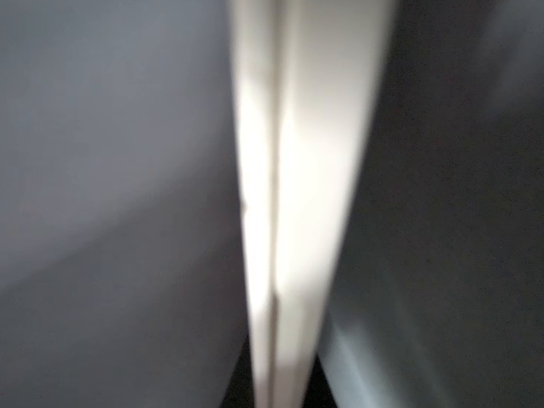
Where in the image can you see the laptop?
(290,169)

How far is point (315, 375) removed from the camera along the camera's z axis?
0.229 ft

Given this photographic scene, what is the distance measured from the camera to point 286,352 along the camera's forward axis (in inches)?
3.15

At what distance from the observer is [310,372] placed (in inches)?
2.78

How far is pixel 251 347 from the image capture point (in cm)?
8.1

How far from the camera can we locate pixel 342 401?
0.150 meters
